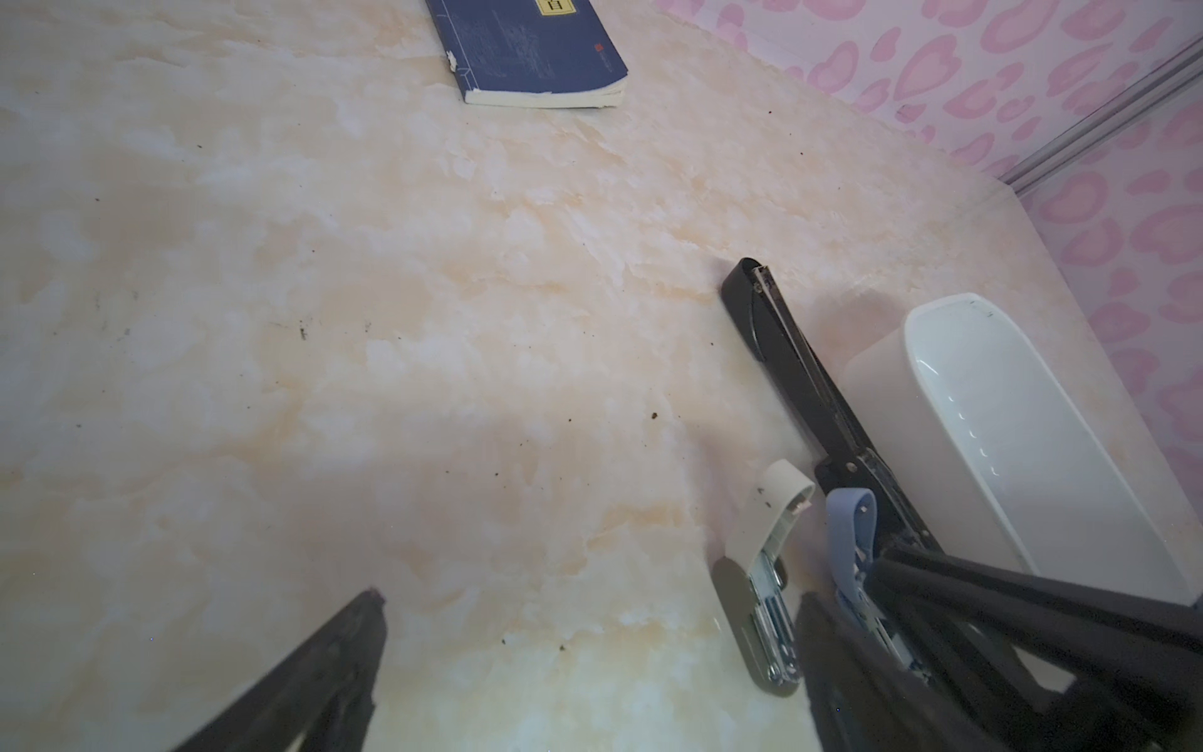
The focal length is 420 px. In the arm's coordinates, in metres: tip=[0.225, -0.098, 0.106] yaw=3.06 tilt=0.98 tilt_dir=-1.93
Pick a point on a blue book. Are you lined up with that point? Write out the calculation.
Blue book: at (532, 53)
Spot straight below the gripper: (491, 611)
Error right in the picture ≈ -0.003 m
Error up in the picture ≈ 0.347 m
Picture right, in the arm's axes = (cos(yaw), sin(yaw)) = (cos(3.06), sin(3.06)) = (-0.997, 0.082)
Picture up, in the arm's axes = (-sin(yaw), cos(yaw)) = (-0.082, -0.997)
Move = error right × picture right + error up × picture up = -0.003 × (-0.997, 0.082) + 0.347 × (-0.082, -0.997) = (-0.025, -0.346) m
New position = tip + move = (0.225, -0.098) + (-0.025, -0.346) = (0.200, -0.444) m
Length of the move = √((-0.025)² + (-0.346)²) = 0.347 m
Lined up (within 0.02 m)? 0.347 ≥ 0.02, so no
